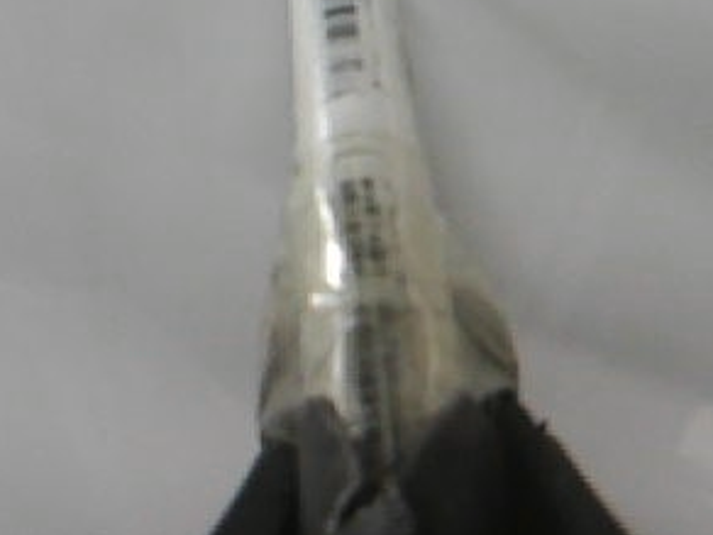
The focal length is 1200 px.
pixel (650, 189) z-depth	0.175 meters
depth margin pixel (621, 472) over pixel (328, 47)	0.044 meters
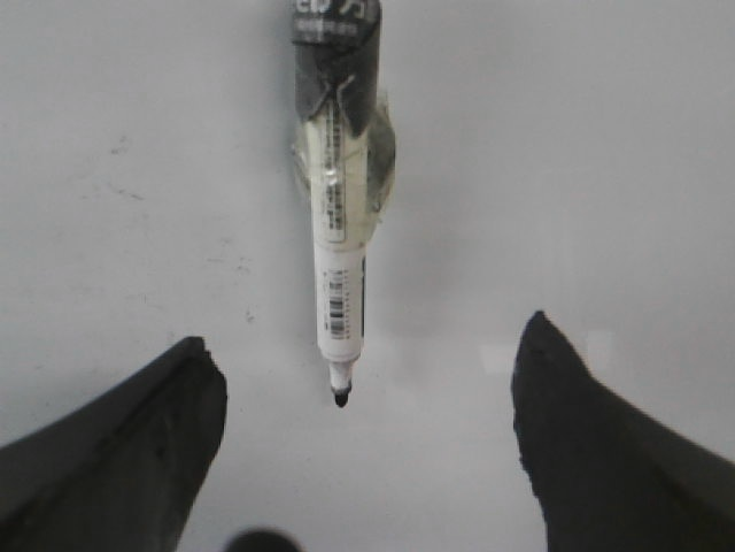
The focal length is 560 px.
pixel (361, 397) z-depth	0.206 meters
